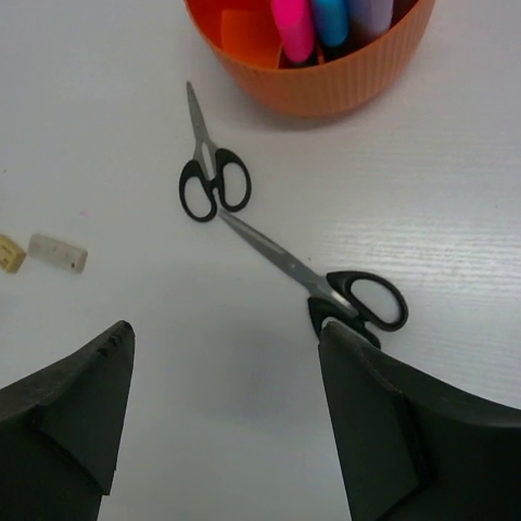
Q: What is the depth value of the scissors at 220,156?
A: 33.3 cm.
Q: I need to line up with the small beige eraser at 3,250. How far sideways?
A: 20.2 cm to the left.
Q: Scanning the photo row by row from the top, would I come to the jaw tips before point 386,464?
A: Yes.
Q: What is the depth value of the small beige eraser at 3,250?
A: 38.2 cm.
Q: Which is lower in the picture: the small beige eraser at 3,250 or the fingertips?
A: The fingertips.
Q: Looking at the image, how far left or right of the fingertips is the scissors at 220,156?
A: 0.5 cm to the left.
